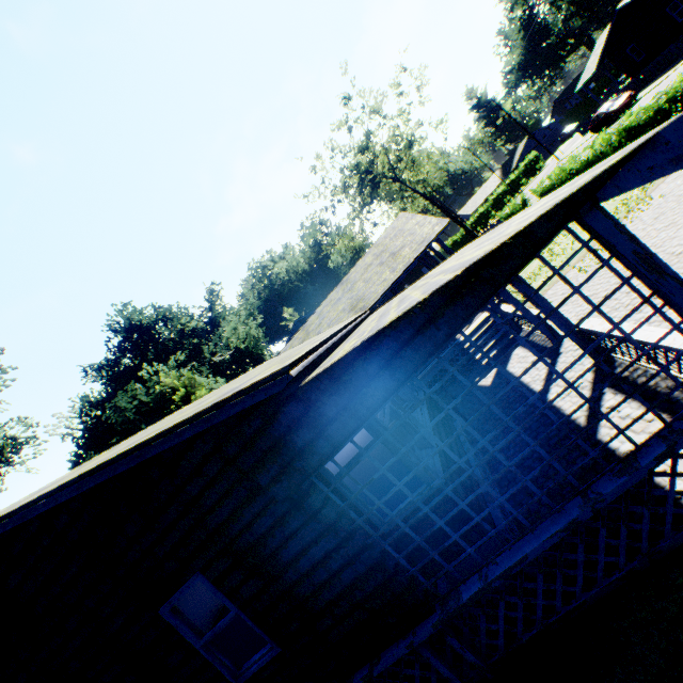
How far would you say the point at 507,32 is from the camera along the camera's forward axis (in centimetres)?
7569

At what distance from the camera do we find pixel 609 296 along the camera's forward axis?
11.5ft

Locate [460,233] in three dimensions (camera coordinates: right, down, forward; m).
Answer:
(21.00, -19.12, 60.28)

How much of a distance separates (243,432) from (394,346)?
1.92 m

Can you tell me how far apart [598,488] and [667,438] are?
0.86 meters

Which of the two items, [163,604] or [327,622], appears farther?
[163,604]

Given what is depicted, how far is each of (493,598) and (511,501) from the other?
2409 mm

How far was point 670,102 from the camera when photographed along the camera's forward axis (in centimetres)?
1343

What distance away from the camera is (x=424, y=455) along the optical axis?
5.64 metres

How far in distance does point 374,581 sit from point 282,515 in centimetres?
143

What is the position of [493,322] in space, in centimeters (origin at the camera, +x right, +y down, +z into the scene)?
(559, -69, 1255)

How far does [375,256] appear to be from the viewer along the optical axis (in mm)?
16750

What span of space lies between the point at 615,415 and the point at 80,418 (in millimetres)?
54883

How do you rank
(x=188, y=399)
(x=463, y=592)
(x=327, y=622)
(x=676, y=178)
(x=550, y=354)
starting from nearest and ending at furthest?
1. (x=463, y=592)
2. (x=327, y=622)
3. (x=550, y=354)
4. (x=676, y=178)
5. (x=188, y=399)

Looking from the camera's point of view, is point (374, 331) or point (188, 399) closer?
point (374, 331)

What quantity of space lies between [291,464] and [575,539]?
3.41 m

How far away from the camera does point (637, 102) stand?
93.1 ft

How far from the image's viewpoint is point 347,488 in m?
4.87

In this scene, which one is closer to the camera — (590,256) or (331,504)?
(331,504)

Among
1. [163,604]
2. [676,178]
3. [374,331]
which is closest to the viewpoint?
[374,331]

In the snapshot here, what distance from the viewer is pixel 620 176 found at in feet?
11.4

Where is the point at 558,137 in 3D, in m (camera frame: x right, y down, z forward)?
(40.74, -38.34, 64.06)

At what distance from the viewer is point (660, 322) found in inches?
261
